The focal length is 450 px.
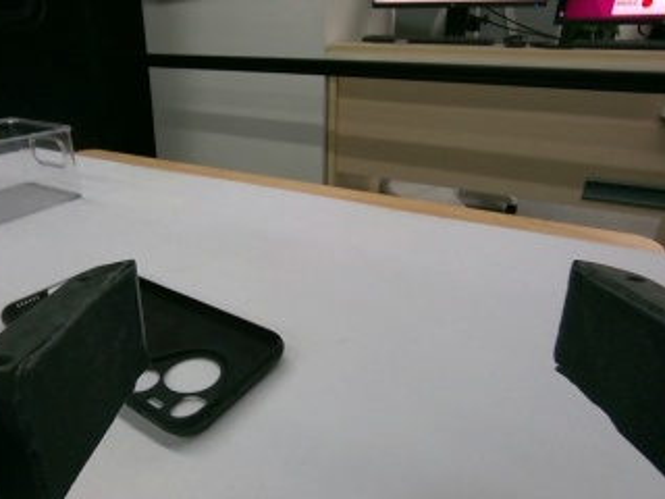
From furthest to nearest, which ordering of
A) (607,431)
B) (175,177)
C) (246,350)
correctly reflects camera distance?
(175,177)
(246,350)
(607,431)

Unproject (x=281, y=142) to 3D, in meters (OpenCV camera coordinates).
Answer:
(-0.187, -0.391, 1.644)

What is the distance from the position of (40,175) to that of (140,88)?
122.5 centimetres

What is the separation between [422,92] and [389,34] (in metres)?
0.765

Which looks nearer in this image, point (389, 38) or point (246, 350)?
point (246, 350)

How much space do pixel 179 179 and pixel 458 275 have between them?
35.4 cm

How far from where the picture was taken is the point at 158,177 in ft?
1.793

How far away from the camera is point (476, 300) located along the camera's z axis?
1.020 ft

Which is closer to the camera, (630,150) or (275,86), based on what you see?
(630,150)

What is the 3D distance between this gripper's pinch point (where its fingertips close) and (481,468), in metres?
0.129

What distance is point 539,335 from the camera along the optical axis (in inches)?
10.85

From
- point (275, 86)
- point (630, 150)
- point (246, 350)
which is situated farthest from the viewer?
point (275, 86)

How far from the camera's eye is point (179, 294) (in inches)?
11.27

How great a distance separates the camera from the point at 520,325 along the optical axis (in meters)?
0.285

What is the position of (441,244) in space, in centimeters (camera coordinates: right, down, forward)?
(9.2, -0.4, 39.0)

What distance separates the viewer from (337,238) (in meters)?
0.396

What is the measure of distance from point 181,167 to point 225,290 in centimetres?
39.4

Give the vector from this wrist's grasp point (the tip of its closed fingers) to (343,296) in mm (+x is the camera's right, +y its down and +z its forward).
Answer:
(5, 26, 199)

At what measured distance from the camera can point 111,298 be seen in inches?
2.94

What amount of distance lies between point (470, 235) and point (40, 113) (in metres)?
1.453

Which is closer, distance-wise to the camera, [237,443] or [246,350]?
[237,443]

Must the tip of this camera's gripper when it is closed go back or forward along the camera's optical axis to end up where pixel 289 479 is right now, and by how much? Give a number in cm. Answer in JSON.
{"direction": "forward", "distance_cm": 6.9}

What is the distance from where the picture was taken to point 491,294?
0.319 m

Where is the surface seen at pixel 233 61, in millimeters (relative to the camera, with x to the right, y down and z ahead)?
(-279, -530, 1256)

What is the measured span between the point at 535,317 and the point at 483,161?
124.3cm

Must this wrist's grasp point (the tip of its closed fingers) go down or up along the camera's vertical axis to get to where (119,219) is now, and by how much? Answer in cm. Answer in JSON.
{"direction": "up", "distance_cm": 3.5}

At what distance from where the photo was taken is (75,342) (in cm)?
6.4
